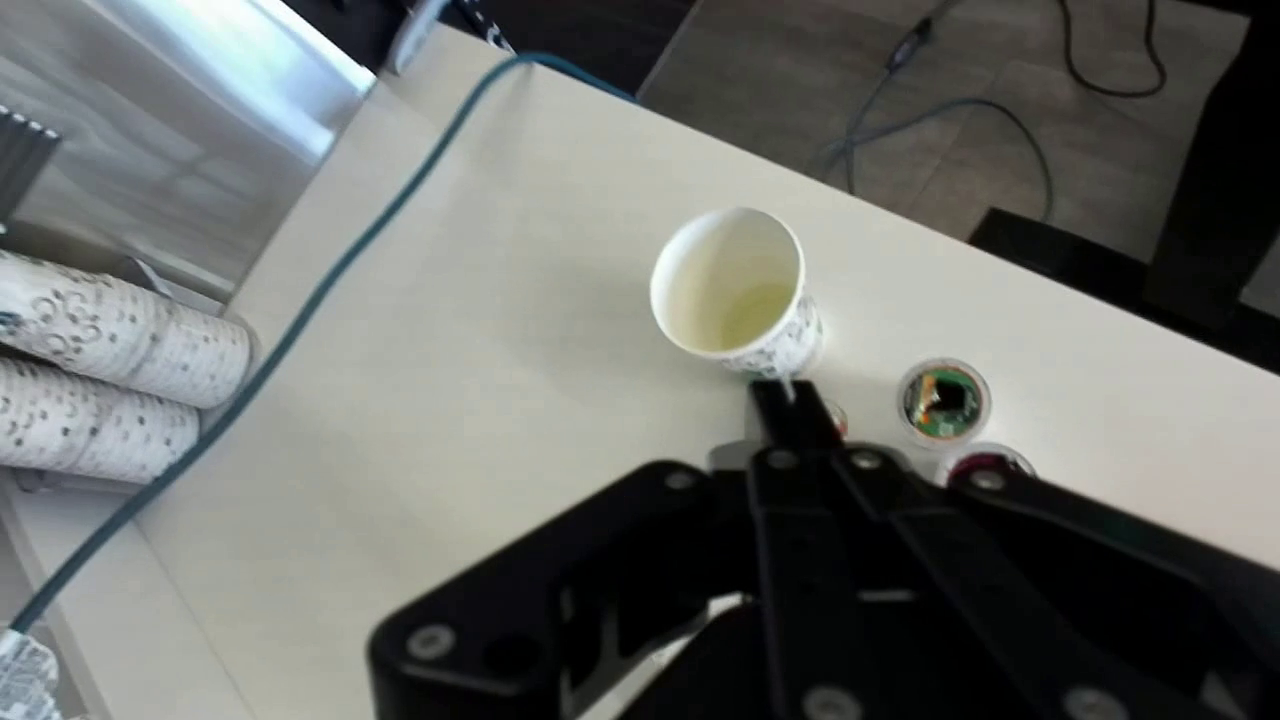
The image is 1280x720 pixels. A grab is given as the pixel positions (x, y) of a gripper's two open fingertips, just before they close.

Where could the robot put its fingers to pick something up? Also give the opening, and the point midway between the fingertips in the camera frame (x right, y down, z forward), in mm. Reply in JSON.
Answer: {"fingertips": [[891, 439], [1014, 404]], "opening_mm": 69, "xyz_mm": [175, 34, 420]}

